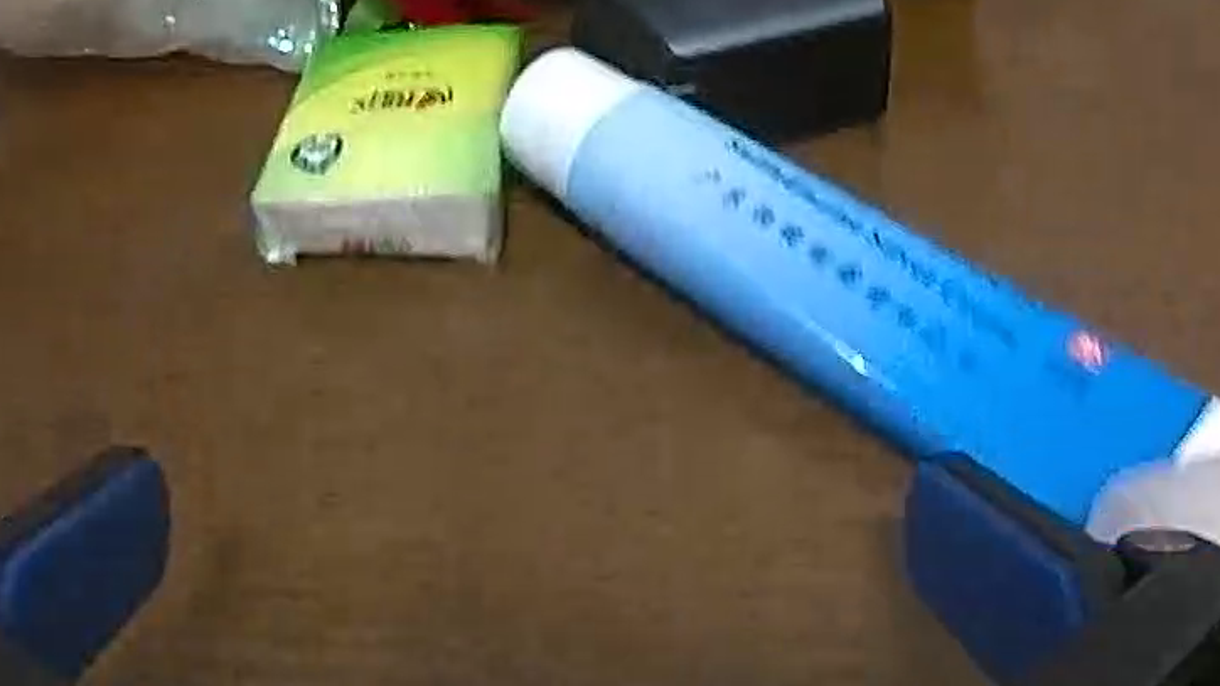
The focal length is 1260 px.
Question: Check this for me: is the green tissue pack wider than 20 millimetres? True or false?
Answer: True

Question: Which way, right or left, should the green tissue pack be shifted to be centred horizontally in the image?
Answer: right

